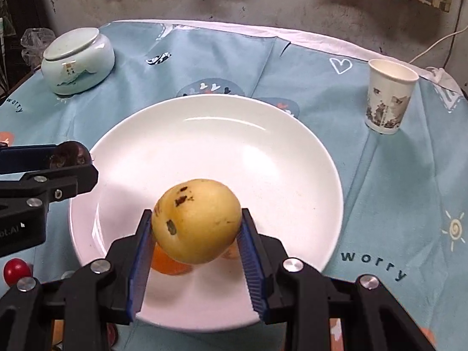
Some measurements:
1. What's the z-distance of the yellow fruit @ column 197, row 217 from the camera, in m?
about 0.09 m
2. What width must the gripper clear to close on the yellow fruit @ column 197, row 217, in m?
about 0.04 m
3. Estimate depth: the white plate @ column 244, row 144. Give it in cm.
about 29 cm
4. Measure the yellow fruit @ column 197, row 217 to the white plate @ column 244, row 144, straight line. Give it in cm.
about 20 cm
